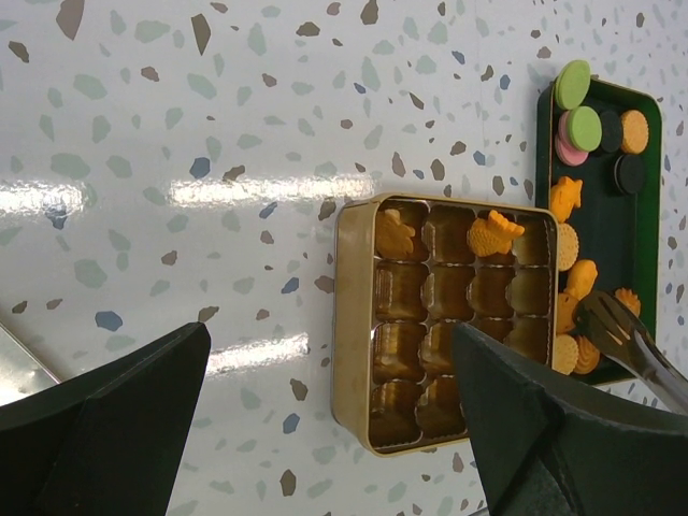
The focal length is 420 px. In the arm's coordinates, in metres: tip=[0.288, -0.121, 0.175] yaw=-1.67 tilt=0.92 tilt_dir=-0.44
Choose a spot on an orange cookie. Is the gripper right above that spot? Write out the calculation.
Orange cookie: at (588, 354)
Going straight down, the gripper lands at: (242, 296)
Gap right in the picture ~ 0.351 m
Gap up in the picture ~ -0.068 m
Picture right, in the arm's axes = (cos(yaw), sin(yaw)) = (cos(-1.67), sin(-1.67)) = (-0.099, -0.995)
Picture up, in the arm's axes = (-sin(yaw), cos(yaw)) = (0.995, -0.099)
Move = gap right * picture right + gap up * picture up = 0.351 * (-0.099, -0.995) + (-0.068) * (0.995, -0.099) = (-0.102, -0.343) m
Target = tip + move = (0.288, -0.121) + (-0.102, -0.343) = (0.186, -0.464) m
Distance to move = sqrt((-0.102)**2 + (-0.343)**2) = 0.358 m
Lined up (within 0.02 m)? 0.358 >= 0.02, so no
